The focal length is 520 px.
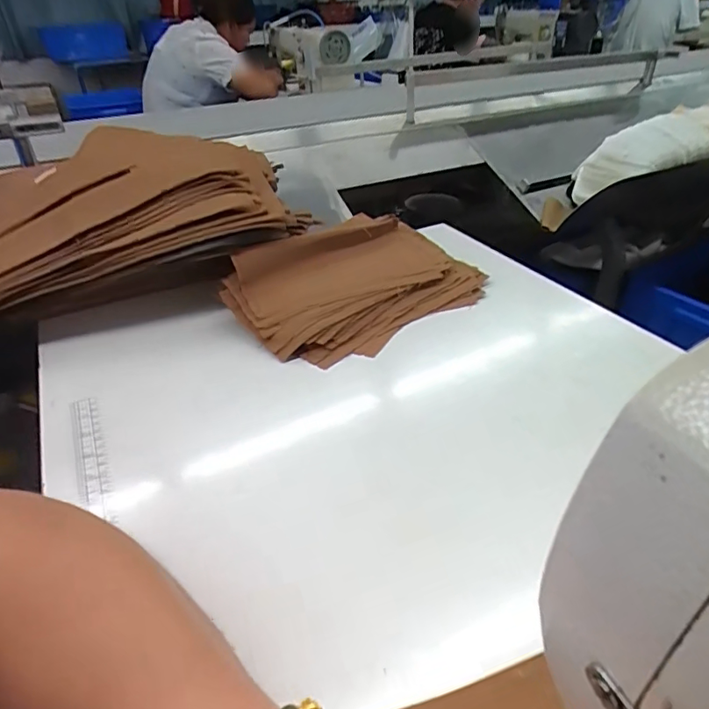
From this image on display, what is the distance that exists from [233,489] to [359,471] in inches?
5.25

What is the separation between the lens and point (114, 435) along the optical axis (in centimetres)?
50.6

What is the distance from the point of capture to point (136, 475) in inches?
20.51

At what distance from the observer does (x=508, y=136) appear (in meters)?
1.129

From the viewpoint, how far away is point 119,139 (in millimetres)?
676

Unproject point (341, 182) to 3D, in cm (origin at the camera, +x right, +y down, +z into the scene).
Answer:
(-2.5, -33.8, 101.6)

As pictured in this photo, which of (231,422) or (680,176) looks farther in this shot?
(680,176)

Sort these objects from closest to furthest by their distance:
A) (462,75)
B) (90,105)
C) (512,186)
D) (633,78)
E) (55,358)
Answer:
1. (55,358)
2. (512,186)
3. (462,75)
4. (633,78)
5. (90,105)

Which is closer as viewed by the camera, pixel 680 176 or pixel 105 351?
pixel 105 351

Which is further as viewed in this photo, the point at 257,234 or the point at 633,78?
the point at 633,78

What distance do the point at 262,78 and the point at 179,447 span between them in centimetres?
178.3

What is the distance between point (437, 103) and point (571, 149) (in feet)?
1.623

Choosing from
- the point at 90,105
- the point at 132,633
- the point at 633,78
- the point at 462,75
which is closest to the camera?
the point at 132,633

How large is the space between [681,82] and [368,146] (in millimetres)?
925

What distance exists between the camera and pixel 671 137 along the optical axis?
0.920m

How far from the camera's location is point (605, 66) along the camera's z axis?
1269mm

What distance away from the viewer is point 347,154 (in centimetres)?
103.2

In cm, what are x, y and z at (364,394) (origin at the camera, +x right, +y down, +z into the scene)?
(1.0, 4.0, 51.3)

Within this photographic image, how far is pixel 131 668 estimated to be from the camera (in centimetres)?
19.6

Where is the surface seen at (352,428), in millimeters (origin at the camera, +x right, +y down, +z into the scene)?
(-2, 76, 531)

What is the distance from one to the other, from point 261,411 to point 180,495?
0.129 metres

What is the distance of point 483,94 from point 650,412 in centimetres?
122.4

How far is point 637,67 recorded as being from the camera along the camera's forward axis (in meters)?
1.304
